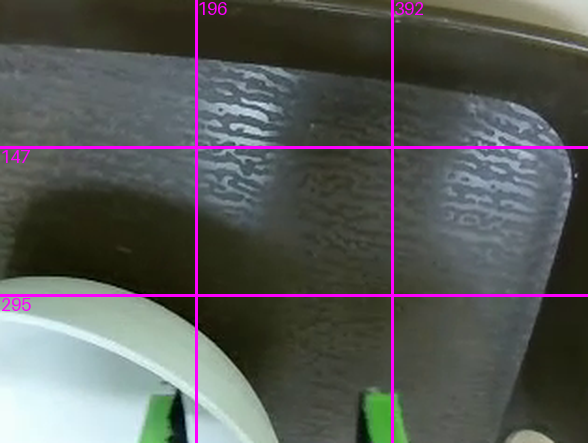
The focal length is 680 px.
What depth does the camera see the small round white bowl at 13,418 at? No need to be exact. 168 mm
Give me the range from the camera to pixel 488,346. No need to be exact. 172 mm
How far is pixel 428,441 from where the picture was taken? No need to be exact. 185 mm
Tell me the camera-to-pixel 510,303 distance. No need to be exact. 167 mm
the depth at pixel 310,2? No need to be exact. 121 mm
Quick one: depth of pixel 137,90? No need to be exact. 153 mm
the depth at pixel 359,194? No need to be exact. 159 mm
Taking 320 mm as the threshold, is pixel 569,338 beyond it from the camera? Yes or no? no
